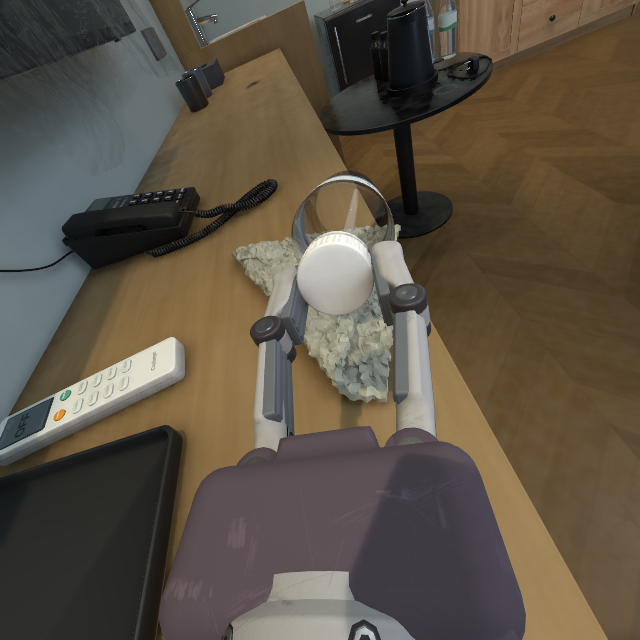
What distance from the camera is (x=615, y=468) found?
0.740 meters

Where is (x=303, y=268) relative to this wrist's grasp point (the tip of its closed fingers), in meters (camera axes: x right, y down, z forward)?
(-0.014, -0.008, -0.005)

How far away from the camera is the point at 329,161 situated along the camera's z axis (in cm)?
49.8

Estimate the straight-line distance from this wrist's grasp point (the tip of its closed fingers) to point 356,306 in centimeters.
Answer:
1.0

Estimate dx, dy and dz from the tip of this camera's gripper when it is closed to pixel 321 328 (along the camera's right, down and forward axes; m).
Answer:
(-0.006, 0.019, 0.132)

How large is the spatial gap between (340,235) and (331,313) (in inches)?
1.24

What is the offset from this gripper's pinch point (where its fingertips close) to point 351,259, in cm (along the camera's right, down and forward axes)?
(0.4, -1.1, -0.9)

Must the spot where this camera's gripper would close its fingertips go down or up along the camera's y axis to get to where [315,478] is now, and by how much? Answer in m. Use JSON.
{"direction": "down", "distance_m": 0.040}

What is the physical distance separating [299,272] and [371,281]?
28 millimetres

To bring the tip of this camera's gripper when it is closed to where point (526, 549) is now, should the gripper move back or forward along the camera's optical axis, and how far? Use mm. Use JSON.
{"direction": "forward", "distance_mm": 22}

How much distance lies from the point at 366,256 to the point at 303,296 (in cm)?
3.0

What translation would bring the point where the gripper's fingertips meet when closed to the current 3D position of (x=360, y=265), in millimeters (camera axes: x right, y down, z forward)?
(8, -9, -8)

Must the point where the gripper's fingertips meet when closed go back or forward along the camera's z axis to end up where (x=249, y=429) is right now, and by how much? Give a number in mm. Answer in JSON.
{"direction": "forward", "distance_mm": 110}

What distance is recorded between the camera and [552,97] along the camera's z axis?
1905 mm

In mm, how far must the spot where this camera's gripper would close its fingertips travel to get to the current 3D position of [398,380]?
59

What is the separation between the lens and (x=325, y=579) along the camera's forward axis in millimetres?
44

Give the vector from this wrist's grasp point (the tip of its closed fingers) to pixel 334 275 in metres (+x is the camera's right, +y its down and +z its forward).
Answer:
(-0.002, -0.005, -0.005)

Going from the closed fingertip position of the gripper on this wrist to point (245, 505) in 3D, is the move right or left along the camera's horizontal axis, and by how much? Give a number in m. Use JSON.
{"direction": "left", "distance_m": 0.021}

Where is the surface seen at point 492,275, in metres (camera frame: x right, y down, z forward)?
(0.652, -0.168, 1.203)

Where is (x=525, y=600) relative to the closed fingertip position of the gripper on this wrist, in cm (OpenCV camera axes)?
(8.3, 13.6, 1.2)
